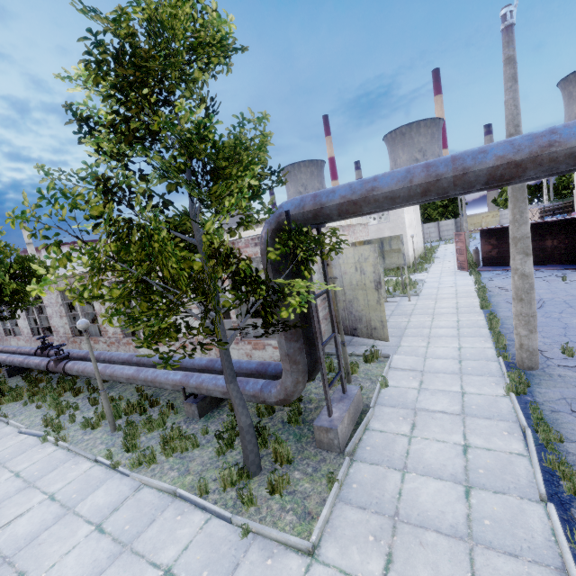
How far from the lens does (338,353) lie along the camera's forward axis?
23.2 ft

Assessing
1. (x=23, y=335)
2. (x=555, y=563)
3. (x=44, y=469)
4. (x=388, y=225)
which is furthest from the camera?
(x=388, y=225)

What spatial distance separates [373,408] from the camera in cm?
721

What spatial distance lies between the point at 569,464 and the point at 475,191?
495 centimetres

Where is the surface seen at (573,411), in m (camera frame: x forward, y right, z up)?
(6.01, 5.96, -2.58)

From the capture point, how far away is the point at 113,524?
17.6 ft

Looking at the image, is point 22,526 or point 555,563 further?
point 22,526

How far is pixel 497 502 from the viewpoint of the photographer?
4.50 m

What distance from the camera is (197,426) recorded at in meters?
8.07

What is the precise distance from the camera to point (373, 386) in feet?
27.8

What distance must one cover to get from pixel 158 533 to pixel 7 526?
3.47 meters

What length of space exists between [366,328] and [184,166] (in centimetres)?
944

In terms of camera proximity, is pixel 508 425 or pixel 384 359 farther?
pixel 384 359

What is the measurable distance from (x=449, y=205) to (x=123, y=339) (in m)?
60.3

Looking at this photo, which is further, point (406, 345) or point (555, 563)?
point (406, 345)

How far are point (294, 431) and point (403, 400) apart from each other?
294cm

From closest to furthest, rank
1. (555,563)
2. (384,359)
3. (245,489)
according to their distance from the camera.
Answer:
(555,563) < (245,489) < (384,359)

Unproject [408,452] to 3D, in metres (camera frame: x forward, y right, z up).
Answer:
(5.81, 2.42, -3.31)

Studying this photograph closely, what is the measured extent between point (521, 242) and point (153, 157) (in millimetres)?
8687

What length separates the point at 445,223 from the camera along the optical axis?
2160 inches

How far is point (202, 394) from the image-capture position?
8.15 m

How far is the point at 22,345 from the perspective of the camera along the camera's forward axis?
23.1 m

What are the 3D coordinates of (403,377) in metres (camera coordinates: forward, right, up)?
(8.66, 3.48, -2.69)
